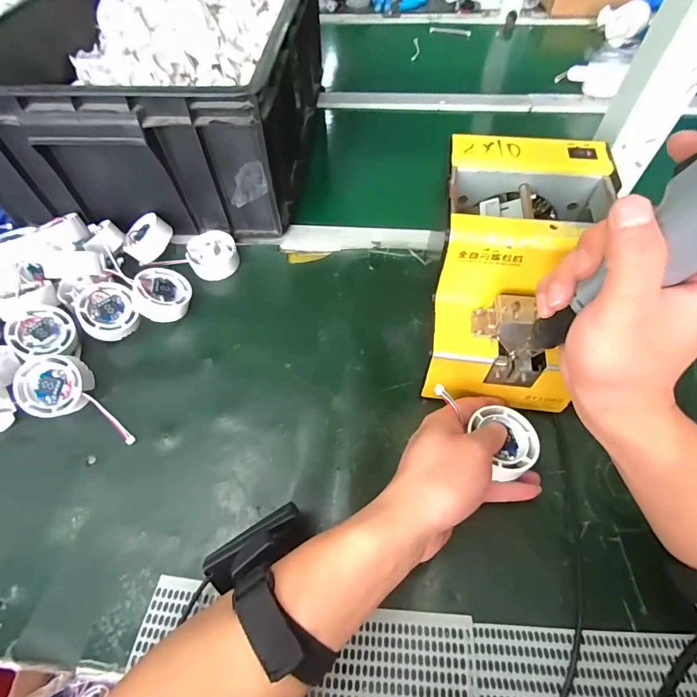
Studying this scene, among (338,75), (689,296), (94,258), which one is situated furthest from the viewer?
(338,75)

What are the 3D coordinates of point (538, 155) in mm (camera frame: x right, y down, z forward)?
(149, -151, 313)

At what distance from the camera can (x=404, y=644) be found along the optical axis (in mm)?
269

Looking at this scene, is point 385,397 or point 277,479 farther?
point 385,397

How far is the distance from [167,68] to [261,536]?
548 millimetres

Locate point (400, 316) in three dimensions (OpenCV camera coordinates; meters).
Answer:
(0.054, -0.034, 0.413)

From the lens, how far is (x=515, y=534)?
302 mm

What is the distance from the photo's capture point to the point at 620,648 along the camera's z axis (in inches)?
10.12

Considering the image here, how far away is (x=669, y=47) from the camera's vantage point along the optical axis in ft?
0.941

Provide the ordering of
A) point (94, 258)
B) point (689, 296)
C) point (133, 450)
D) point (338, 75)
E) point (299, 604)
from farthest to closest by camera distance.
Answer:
point (338, 75) > point (94, 258) > point (133, 450) > point (299, 604) > point (689, 296)

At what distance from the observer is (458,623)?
27.1 centimetres

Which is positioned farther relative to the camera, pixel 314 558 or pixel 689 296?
pixel 314 558

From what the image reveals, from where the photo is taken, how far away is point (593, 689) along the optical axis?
24.6 cm

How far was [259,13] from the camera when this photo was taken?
0.531 metres

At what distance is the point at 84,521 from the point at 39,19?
1.953 ft

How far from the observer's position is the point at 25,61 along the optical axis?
488 mm

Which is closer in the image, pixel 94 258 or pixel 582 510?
pixel 582 510

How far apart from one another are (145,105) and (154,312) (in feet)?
0.612

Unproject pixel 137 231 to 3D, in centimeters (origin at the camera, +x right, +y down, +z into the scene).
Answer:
(-24.2, -13.4, 45.6)

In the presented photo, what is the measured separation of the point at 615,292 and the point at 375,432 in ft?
0.708

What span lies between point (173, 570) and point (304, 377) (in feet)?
0.608

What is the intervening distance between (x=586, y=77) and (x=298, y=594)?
80.7cm

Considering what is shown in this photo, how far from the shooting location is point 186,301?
1.361 ft
